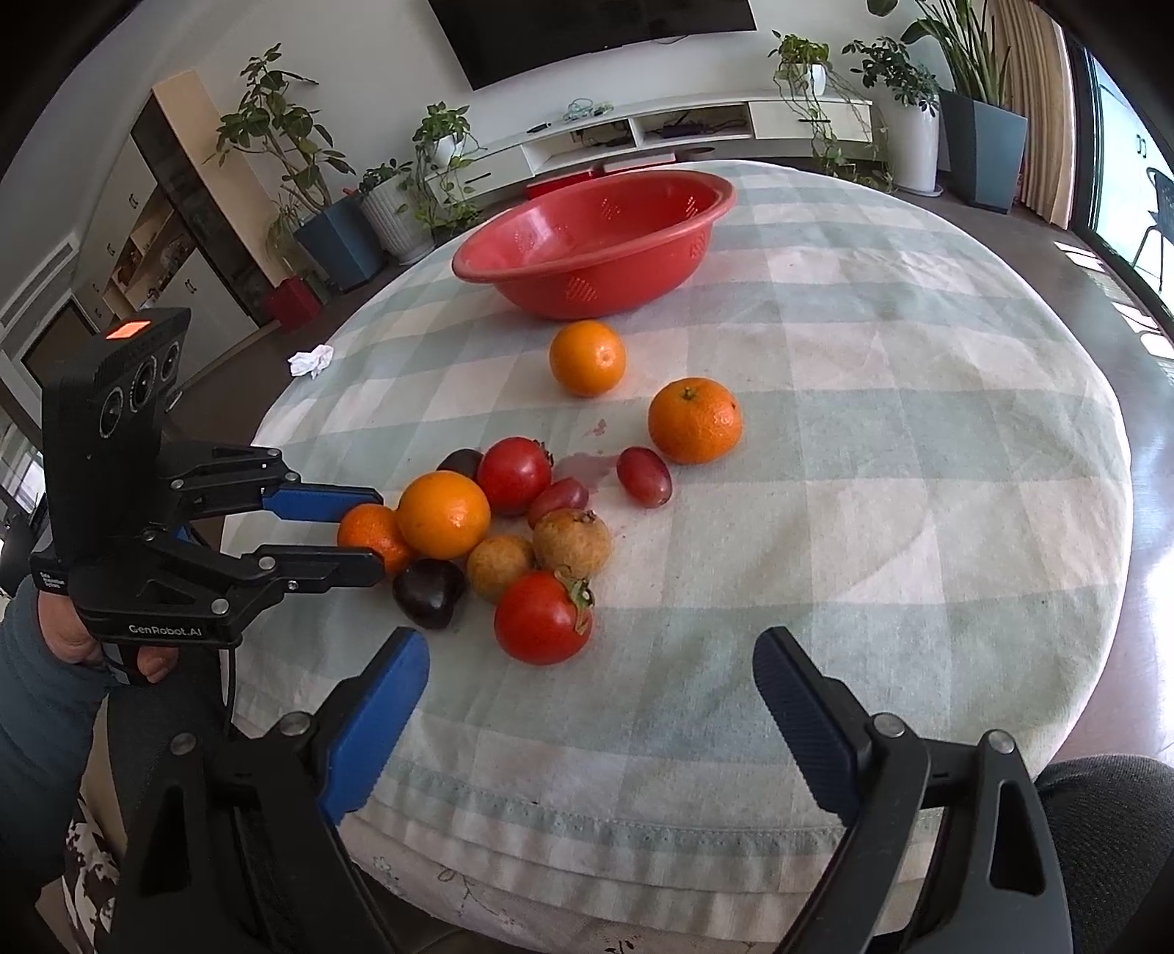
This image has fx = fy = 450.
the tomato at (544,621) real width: 1.3 inches
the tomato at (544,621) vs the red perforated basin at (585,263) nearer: the tomato
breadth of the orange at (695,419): 1.5 inches
